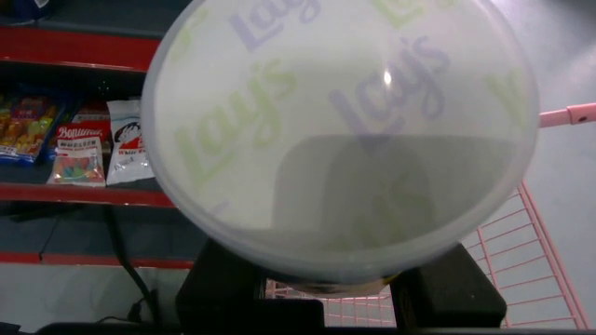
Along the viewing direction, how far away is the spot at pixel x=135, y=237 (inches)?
40.8 inches.

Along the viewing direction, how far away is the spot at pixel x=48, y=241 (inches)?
40.4 inches.

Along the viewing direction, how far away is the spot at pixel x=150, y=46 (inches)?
14.6 inches.

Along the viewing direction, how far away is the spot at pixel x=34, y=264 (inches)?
41.1 inches.

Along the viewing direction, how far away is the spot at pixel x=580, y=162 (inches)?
60.0 inches.

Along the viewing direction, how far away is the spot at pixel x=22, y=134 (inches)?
28.6 inches.

